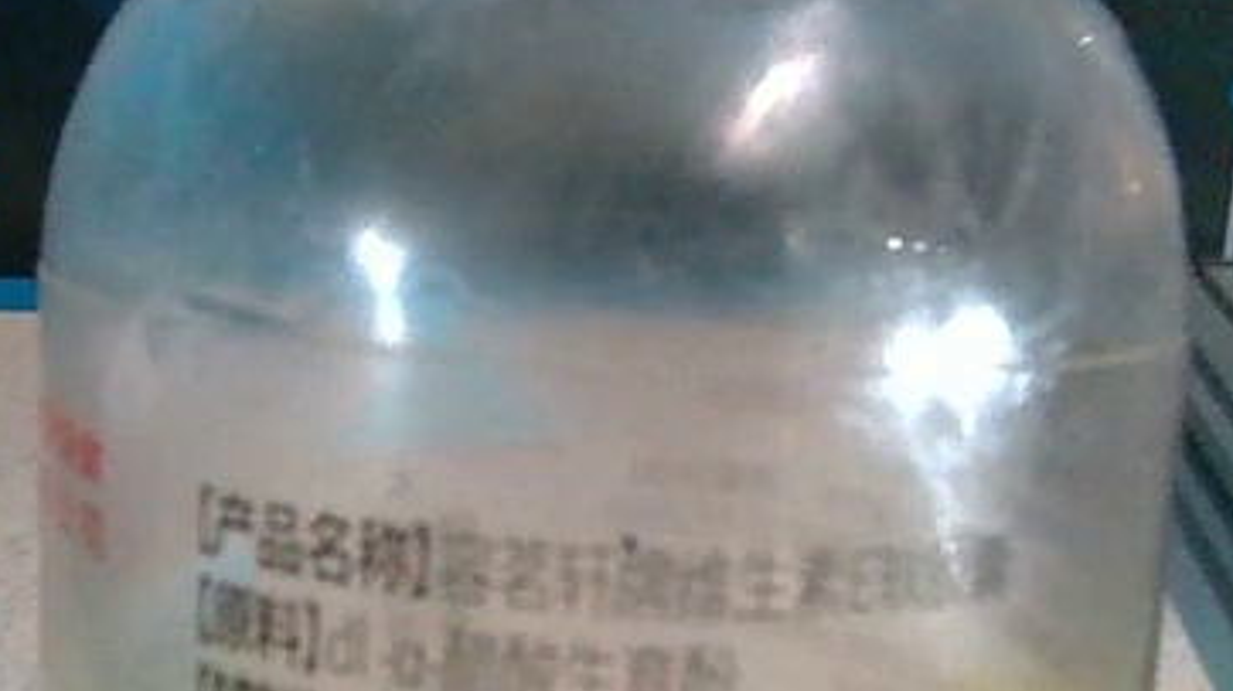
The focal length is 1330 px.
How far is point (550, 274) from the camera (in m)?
0.048
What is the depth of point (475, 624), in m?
0.047
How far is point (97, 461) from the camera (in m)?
0.055
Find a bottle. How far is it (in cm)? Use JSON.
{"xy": [611, 274], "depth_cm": 4.8}
